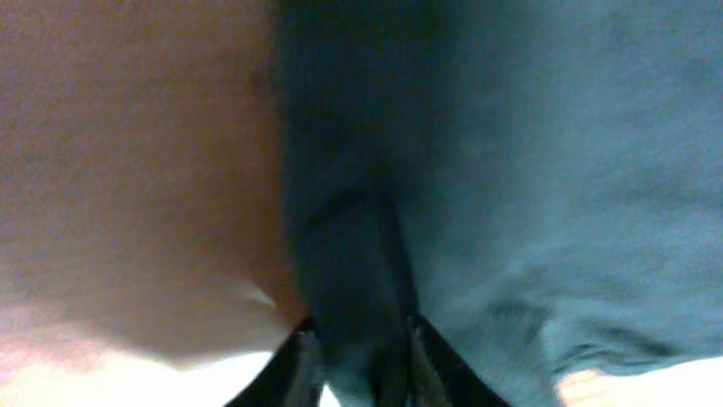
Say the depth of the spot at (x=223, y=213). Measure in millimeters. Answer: Approx. 80 millimeters
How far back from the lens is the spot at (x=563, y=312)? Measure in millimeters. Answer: Approx. 122 millimeters
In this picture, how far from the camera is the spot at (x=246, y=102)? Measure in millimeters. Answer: Approx. 74 millimeters
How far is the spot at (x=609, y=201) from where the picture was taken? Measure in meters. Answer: Approx. 0.113 meters
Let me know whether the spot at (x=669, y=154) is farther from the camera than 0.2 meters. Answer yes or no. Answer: No
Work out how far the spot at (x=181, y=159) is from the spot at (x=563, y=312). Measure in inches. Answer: Approx. 4.8 inches
